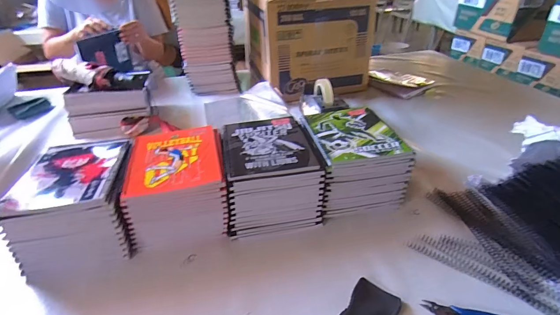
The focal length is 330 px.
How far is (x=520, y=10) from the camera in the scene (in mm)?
1561

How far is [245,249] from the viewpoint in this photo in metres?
0.538

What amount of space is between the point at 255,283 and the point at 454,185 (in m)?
0.425

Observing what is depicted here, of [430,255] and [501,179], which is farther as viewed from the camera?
[501,179]

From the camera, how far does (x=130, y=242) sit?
20.67 inches

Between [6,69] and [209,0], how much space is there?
2.194 feet

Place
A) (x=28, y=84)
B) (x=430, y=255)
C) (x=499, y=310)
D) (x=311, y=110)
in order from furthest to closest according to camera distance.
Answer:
(x=28, y=84)
(x=311, y=110)
(x=430, y=255)
(x=499, y=310)

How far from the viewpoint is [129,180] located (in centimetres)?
51.5

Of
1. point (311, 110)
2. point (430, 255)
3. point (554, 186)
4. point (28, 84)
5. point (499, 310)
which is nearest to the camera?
point (499, 310)

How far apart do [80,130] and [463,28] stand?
201.4 centimetres

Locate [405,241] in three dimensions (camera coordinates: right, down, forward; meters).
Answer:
(0.204, 0.137, 0.533)

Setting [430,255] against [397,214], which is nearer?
[430,255]

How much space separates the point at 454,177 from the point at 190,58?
2.645ft

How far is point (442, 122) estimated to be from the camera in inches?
34.55

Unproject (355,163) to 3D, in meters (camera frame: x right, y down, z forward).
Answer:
(0.126, 0.009, 0.553)

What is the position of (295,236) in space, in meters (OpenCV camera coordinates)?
(0.026, 0.133, 0.557)

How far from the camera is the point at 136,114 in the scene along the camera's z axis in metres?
0.873

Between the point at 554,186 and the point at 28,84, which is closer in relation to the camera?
the point at 554,186

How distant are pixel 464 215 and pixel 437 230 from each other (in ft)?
0.253

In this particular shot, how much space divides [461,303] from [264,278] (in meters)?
0.272

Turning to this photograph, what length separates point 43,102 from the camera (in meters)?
0.996

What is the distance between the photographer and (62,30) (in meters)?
1.175

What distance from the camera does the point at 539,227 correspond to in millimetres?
534
